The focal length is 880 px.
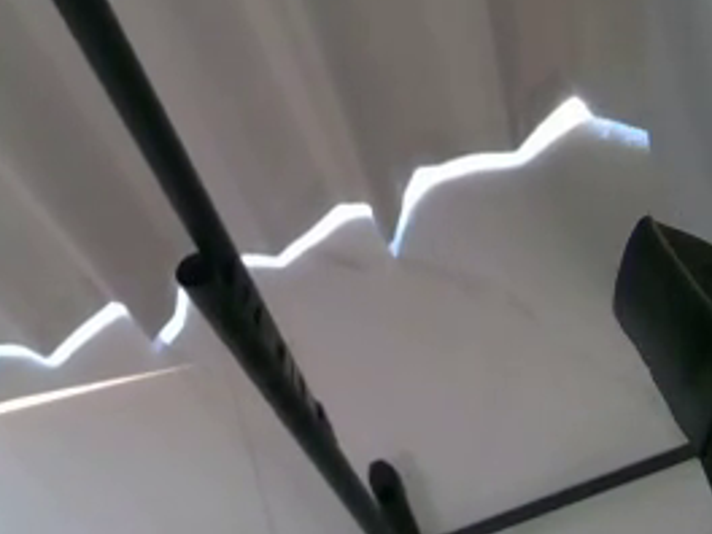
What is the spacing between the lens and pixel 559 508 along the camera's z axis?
112.4 centimetres

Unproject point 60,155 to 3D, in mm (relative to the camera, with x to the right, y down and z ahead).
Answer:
(-408, -155, 1165)

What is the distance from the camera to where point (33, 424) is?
1.367 metres

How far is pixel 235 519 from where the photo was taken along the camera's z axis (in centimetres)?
120.5

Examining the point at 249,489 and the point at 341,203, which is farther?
the point at 341,203

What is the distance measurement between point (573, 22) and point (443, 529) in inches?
28.47

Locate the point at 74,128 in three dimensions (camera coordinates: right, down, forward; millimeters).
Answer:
(-384, -190, 1152)

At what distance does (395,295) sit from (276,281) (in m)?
0.196

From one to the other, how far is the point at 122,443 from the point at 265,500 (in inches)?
10.16

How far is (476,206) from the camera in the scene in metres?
1.415

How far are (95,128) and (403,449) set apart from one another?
0.607 m

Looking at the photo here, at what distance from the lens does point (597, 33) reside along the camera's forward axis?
4.275 feet

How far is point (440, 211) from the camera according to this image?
1.426 meters

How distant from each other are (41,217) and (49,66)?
0.757 feet

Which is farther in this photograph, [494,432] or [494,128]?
[494,128]

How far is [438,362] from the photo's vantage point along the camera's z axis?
50.46 inches

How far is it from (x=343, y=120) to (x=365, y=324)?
30.8 centimetres

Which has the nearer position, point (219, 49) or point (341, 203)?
point (219, 49)

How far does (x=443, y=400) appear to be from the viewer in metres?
1.246

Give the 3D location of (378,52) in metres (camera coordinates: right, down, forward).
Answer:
(0.027, -0.296, 1.234)

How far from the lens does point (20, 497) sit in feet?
4.243
